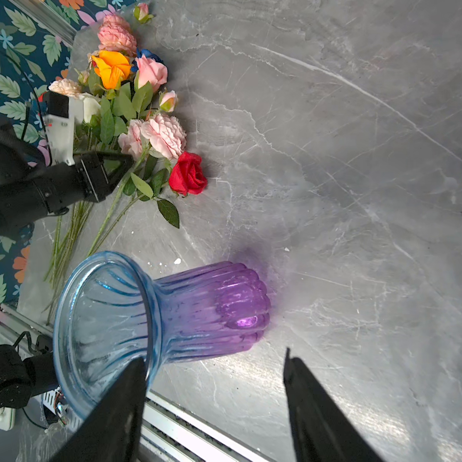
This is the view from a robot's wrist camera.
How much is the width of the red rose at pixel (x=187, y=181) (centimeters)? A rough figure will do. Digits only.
6
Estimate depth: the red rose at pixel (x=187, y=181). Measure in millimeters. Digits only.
395
